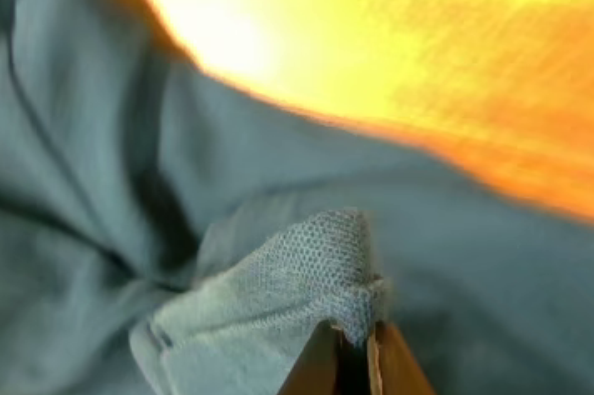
Operator: Along the gripper's pointing direction, how far is the fingertip plane from the garment at (44,157), in metres? A rough figure will do.
Robot: about 0.13 metres
Operator: need to line the fingers up with the garment at (44,157), which way, left or right?
Robot: left
